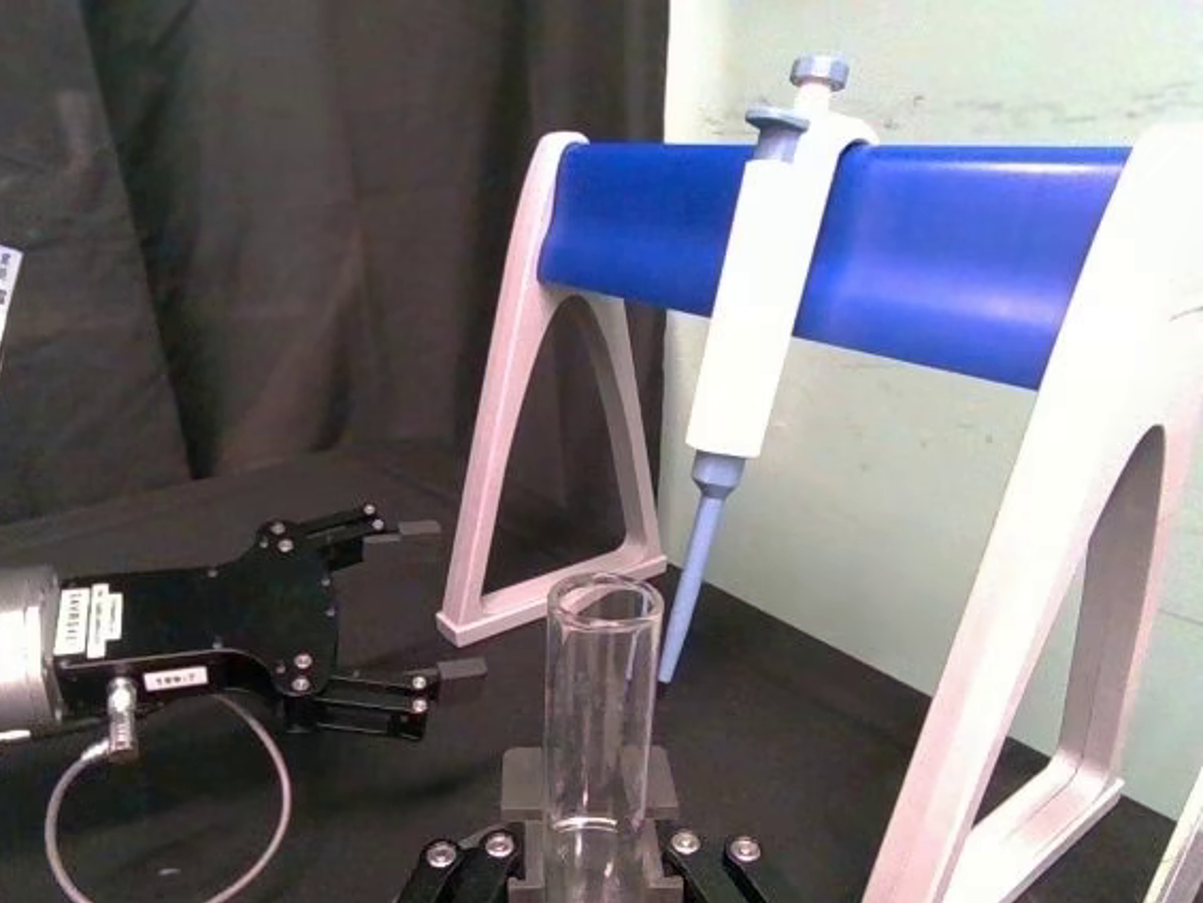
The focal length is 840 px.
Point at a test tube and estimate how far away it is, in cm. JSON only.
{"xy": [586, 665], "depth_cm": 13.2}
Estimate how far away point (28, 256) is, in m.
0.585
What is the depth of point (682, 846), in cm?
14.0
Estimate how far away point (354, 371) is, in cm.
76.2
